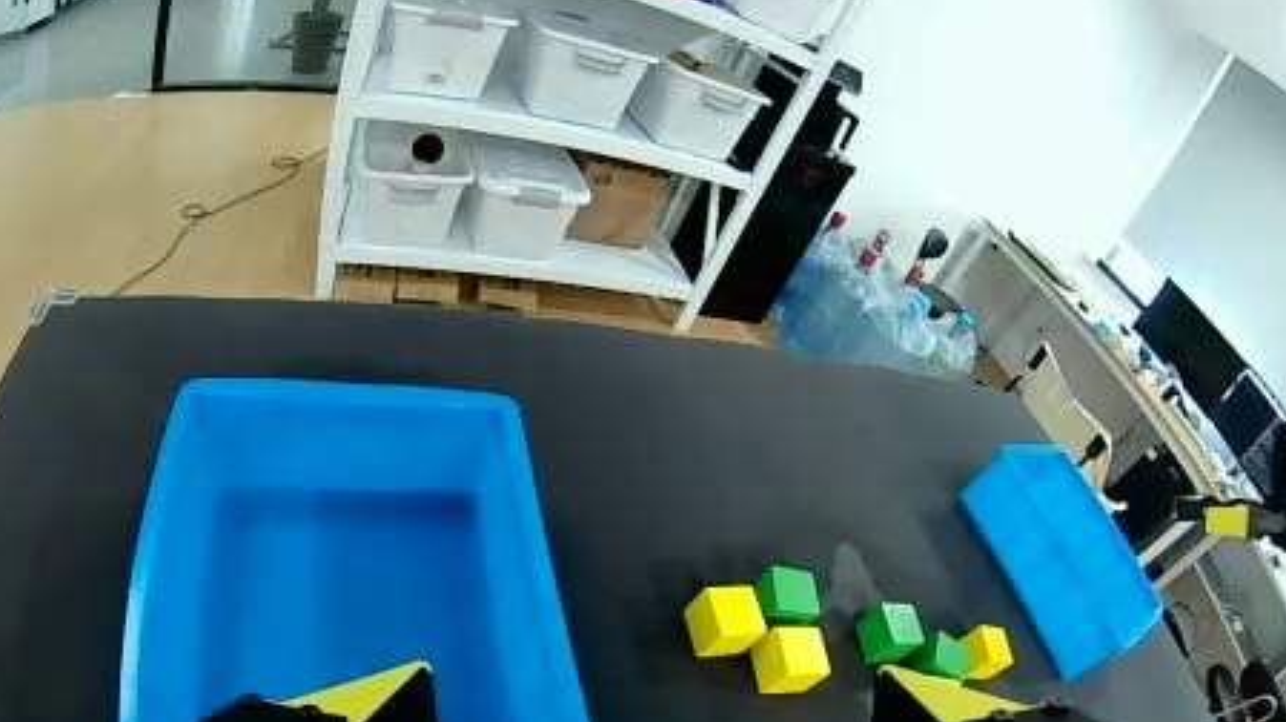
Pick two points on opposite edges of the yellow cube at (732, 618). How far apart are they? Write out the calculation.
Actual size ≈ 3.9 cm
Endpoints: (689, 625), (760, 615)
Size in pixels = √((760 − 689)² + (625 − 615)²) = 72 px
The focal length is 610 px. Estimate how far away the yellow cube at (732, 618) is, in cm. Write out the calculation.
Depth = focal length × actual size / size in pixels = 610 × 3.9 / 72 = 33.0 cm
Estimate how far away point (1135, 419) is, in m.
2.084
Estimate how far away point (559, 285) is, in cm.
174.7
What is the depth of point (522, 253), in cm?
151.7
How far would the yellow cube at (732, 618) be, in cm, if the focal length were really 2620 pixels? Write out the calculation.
Depth = focal length × actual size / size in pixels = 2620 × 3.9 / 72 = 141.9 cm
